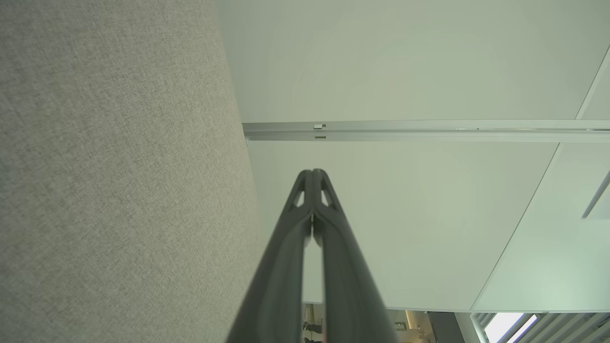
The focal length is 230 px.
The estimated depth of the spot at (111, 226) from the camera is 6.1 in.
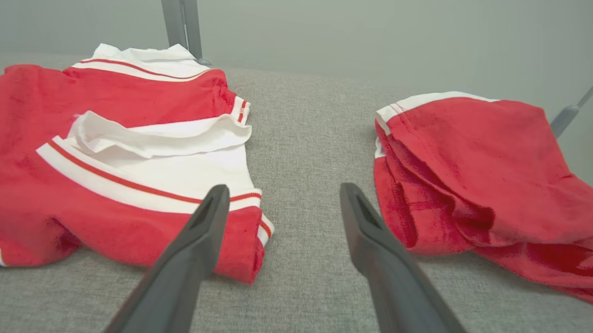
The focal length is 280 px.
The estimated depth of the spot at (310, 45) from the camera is 24.0 in.
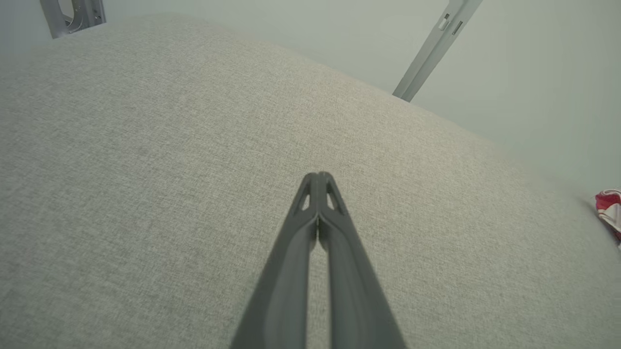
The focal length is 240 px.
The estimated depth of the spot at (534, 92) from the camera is 25.7 in.
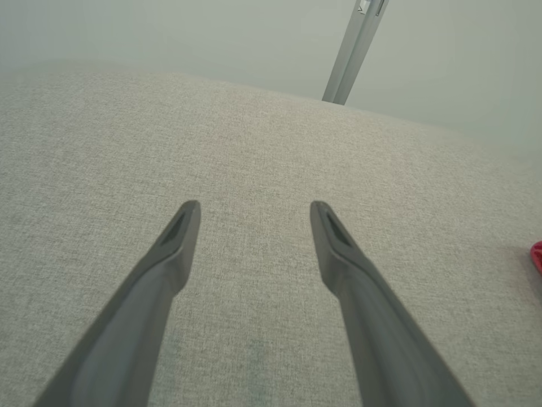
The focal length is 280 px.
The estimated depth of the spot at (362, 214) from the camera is 9.4 in.
